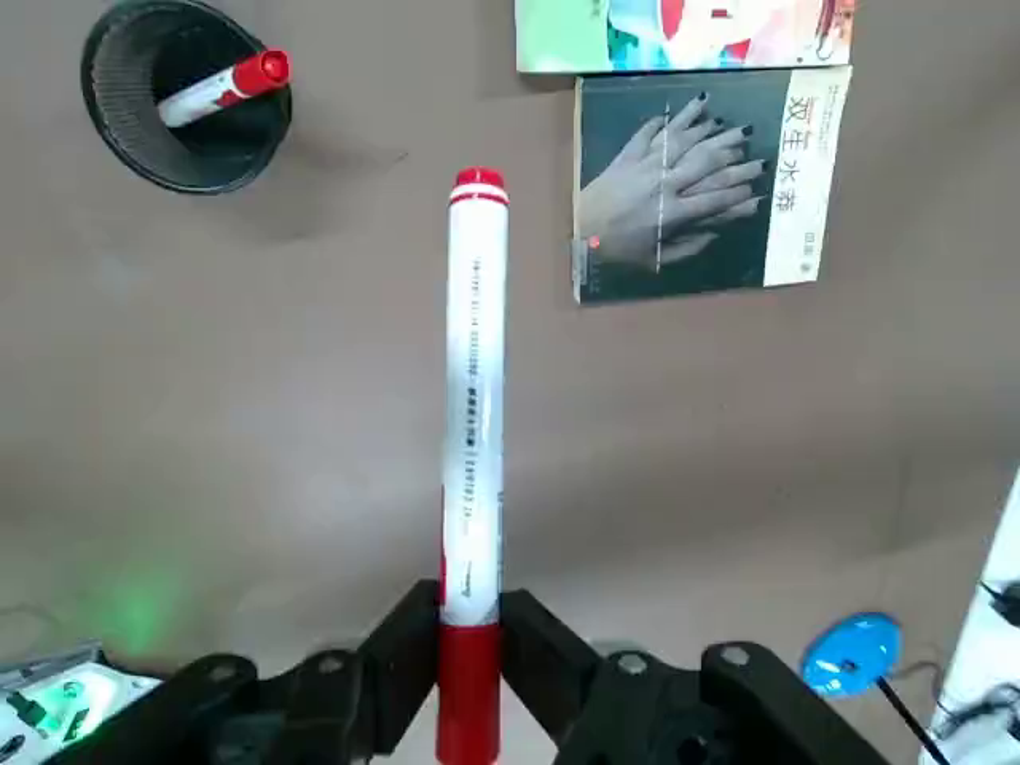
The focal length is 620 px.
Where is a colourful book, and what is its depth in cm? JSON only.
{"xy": [564, 35], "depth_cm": 39.9}
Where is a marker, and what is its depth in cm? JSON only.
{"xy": [480, 203], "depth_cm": 13.9}
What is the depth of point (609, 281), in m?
0.488
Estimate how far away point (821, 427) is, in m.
0.626
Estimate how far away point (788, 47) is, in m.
0.434
